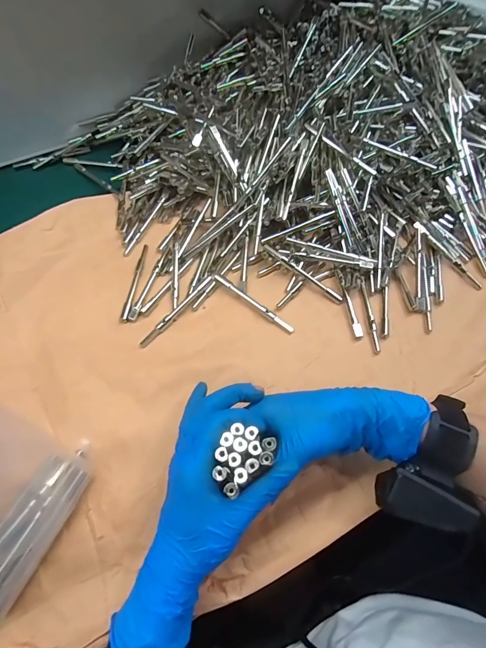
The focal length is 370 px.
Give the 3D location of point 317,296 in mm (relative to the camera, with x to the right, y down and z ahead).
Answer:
(89, -33, 438)

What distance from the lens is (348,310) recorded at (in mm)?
426

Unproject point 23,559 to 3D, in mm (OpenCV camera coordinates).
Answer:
(-171, 184, 286)

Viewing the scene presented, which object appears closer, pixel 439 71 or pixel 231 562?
pixel 231 562

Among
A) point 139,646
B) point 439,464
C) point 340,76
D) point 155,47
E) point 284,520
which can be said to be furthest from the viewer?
point 155,47

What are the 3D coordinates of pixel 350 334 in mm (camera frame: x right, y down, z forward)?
(121, 12, 414)

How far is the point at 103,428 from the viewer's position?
0.358 meters

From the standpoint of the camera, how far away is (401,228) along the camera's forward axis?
482 millimetres

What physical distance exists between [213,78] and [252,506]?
55.9 centimetres

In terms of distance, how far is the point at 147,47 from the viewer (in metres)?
0.592

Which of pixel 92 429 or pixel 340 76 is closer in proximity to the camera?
pixel 92 429

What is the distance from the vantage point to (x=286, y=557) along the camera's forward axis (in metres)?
0.303

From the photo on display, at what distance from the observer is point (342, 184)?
46.0cm

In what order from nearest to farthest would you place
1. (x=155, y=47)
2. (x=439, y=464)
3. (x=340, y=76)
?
(x=439, y=464), (x=340, y=76), (x=155, y=47)

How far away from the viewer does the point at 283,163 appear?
0.454m

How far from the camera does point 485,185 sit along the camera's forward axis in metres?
0.482

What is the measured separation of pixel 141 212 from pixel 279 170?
0.189m

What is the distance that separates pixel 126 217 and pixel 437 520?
46.7cm

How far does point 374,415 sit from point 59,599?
28.8 centimetres

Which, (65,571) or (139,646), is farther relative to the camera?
(65,571)

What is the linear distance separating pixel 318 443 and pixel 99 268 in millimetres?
341

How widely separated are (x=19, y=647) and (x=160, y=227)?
435mm

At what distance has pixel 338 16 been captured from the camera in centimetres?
52.4
